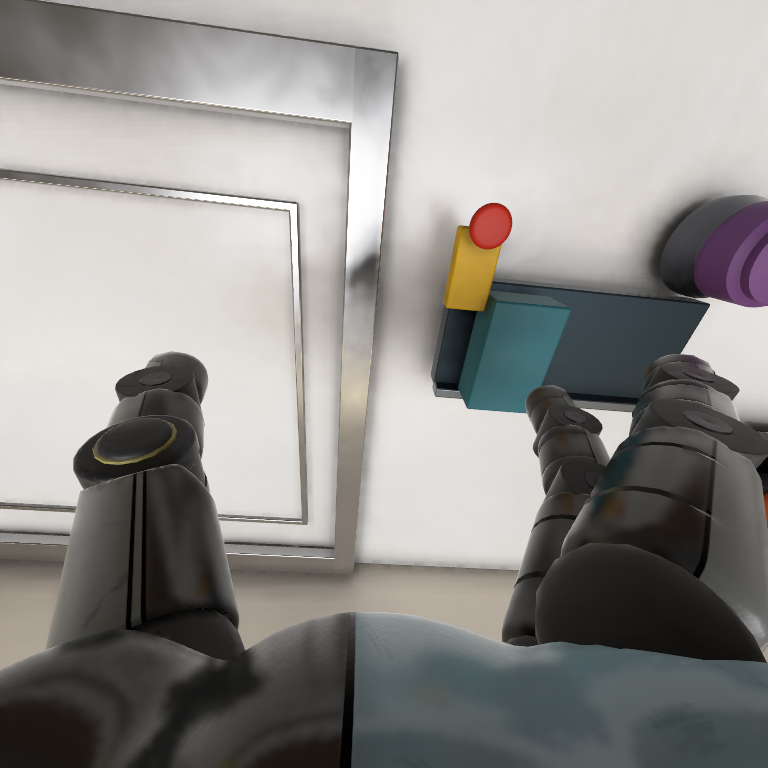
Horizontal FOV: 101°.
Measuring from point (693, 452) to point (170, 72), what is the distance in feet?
1.065

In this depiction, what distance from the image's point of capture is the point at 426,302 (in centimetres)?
29.7

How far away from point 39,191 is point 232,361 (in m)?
0.191

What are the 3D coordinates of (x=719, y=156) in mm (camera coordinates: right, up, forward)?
(261, 177, 244)

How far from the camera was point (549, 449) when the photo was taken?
0.122 metres

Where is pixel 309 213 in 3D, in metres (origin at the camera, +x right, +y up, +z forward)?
(-0.062, 0.141, 0.260)

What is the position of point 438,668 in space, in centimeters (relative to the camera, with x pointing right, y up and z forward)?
(0.5, -2.5, 2.7)

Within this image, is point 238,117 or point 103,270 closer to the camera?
point 238,117

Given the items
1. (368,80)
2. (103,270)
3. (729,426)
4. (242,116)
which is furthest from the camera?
(103,270)

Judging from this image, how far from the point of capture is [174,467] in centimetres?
8.6

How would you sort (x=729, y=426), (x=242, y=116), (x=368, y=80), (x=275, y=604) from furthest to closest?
(x=275, y=604)
(x=242, y=116)
(x=368, y=80)
(x=729, y=426)

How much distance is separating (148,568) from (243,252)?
0.272 meters

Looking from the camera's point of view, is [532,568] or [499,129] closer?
[532,568]

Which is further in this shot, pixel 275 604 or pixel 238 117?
pixel 275 604

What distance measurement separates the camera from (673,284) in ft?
0.864

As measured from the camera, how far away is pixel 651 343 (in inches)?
11.04

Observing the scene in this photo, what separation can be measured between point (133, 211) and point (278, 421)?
0.228 metres

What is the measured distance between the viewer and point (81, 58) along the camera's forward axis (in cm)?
19.9

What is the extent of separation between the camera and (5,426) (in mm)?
362

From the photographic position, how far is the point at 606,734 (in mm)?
26

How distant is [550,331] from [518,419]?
0.164 metres

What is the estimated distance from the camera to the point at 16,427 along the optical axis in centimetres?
36.2

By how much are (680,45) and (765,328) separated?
270 millimetres
